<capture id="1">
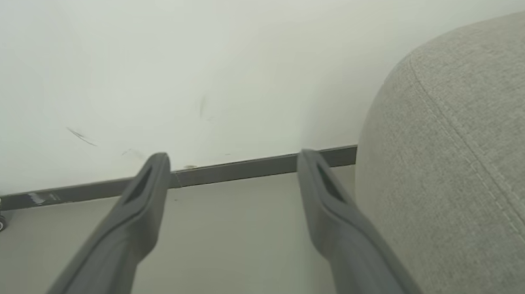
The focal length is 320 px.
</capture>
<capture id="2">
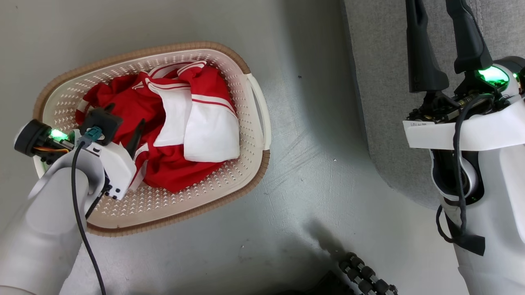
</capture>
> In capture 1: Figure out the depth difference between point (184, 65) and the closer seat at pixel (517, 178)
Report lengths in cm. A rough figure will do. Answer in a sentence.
The extra depth of point (184, 65) over the seat at pixel (517, 178) is 35 cm.
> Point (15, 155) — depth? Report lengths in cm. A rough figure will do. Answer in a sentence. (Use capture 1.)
Measured from the camera, point (15, 155) is 63 cm away.
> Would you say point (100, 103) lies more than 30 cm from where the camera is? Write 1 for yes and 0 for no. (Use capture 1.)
1
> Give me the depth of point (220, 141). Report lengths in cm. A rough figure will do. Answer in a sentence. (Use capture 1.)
In camera coordinates, point (220, 141) has a depth of 62 cm.
